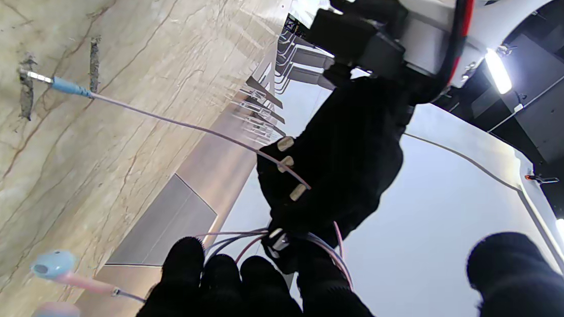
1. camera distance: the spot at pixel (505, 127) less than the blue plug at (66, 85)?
nope
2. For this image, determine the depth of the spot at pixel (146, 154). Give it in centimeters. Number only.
37.0
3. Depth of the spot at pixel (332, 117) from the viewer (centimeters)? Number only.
19.6
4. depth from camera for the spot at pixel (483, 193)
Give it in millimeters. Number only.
1022
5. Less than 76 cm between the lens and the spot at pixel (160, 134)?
yep
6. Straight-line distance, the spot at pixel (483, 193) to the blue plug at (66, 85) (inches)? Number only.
47.8
